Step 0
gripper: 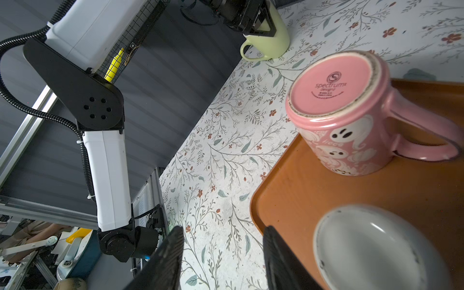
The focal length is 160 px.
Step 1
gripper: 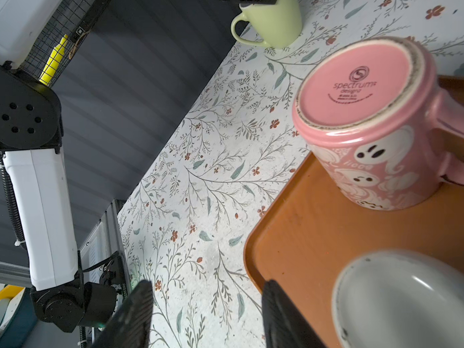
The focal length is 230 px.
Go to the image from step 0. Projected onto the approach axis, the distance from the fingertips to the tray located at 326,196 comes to 4 in.
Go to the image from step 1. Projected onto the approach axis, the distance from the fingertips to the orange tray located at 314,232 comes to 5 in.
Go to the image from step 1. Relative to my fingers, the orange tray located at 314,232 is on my right.
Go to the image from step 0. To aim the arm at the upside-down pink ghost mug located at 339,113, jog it 4 in to the right and 2 in up.
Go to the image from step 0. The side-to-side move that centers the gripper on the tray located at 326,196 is 5 in to the right.
